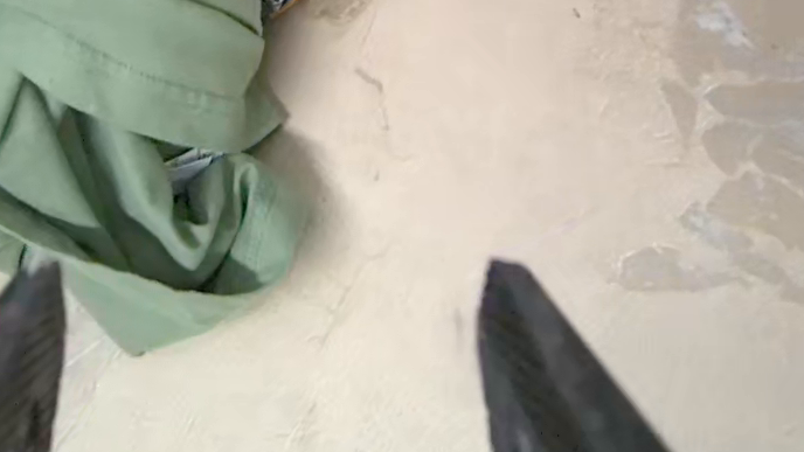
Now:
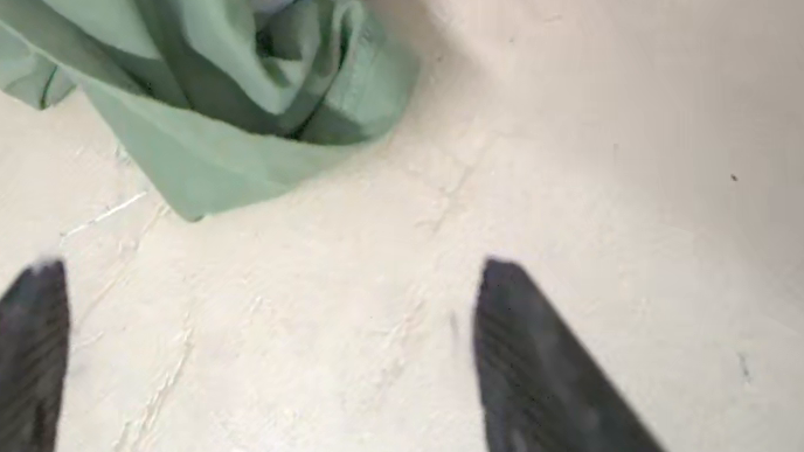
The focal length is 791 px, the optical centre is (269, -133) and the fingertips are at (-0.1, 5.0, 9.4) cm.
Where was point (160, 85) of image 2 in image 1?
[104, 251]
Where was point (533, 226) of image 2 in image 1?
[392, 328]
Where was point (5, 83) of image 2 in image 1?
out of view
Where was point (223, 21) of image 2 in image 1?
[146, 199]
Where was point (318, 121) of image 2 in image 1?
[224, 273]
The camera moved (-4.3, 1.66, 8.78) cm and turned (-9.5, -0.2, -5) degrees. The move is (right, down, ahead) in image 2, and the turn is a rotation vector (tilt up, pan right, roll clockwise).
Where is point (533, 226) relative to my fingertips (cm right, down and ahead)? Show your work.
Match in image 1: (392, 328)
Lens distortion: small
Corrected for the turn = (392, 328) rotated by (9.5, 0.2, 5) degrees = (353, 175)
Shift in x = 353 − 533 = -180 px
Pixels from centre = 353 − 269 = 84 px
Depth = (focal length × move right − pixels from centre × move ahead) ÷ shift = (791 × (-4.3) − 84 × 8.78) ÷ (-180) = (-3401.3 − 737.52) ÷ (-180) = -4138.82 ÷ (-180) = 23.0 cm
Right of the camera ≈ 7.7 cm
Down from the camera ≈ 9.8 cm
From the fingertips = (right, down, depth) − fingertips = (7.7, 9.8, 23.0) − (-0.1, 5.0, 9.4) = (7.8, 4.8, 13.6) cm
Between the fingers? no
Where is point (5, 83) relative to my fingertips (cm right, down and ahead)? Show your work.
Match in image 1: out of view, so can't triangulate
Depth by eye ≈ 32.7 cm
Right of the camera ≈ -10.9 cm
Down from the camera ≈ 8.4 cm
From the fingertips = (right, down, depth) − fingertips = (-10.9, 8.4, 32.7) − (-0.1, 5.0, 9.4) = (-10.8, 3.4, 23.3) cm
Between the fingers? no
